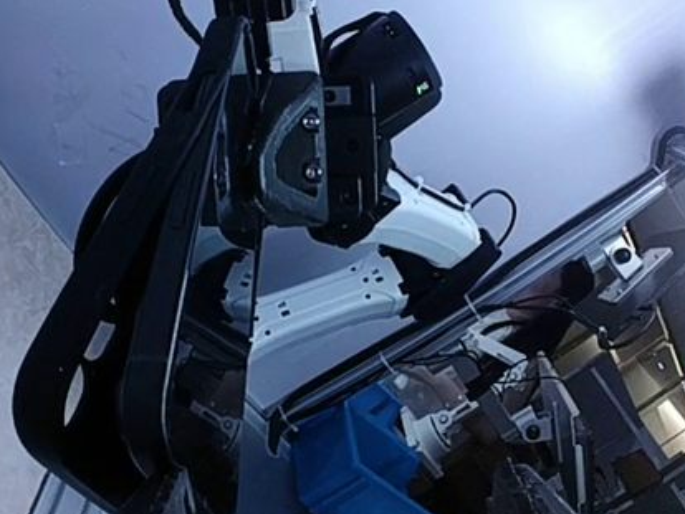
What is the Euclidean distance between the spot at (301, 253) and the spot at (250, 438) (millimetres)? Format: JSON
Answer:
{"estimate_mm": 272}
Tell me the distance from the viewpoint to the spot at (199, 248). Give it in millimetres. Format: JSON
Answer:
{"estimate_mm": 121}
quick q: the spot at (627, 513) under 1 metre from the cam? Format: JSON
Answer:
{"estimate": false}
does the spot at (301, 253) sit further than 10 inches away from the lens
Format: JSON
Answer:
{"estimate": true}
